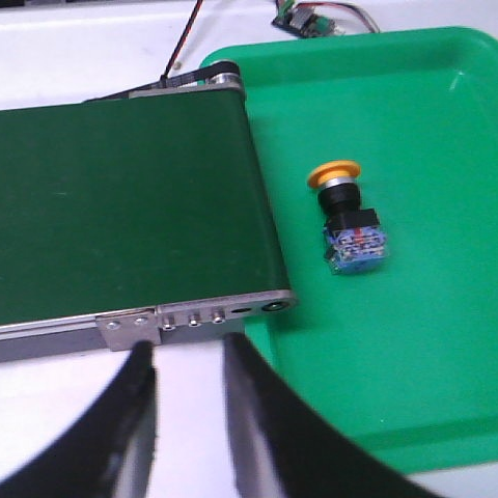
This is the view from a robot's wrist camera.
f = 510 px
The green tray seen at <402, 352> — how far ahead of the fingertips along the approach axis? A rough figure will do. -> about 0.19 metres
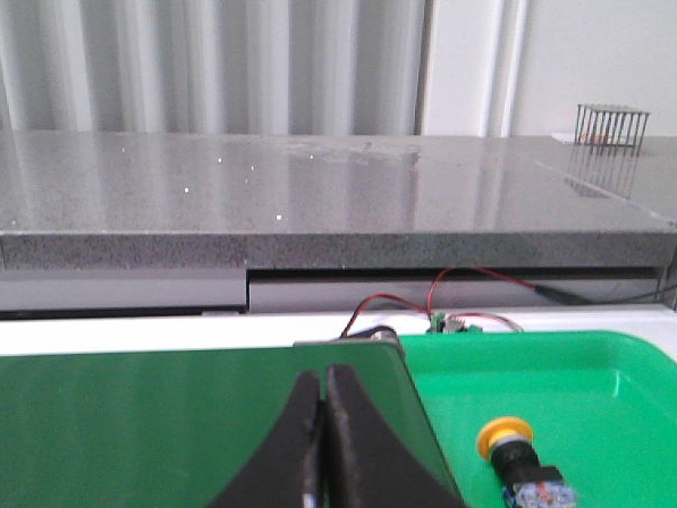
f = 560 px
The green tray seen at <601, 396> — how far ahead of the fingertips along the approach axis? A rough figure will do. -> about 0.30 metres
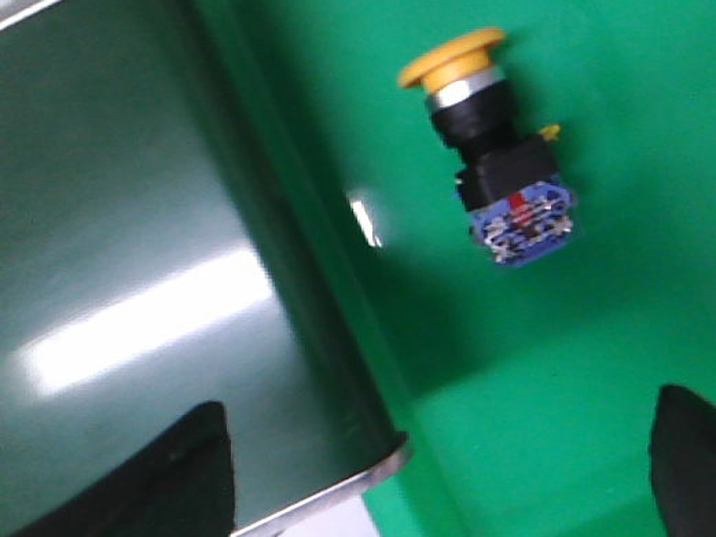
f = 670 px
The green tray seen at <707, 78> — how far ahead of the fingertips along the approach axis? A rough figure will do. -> about 0.16 metres
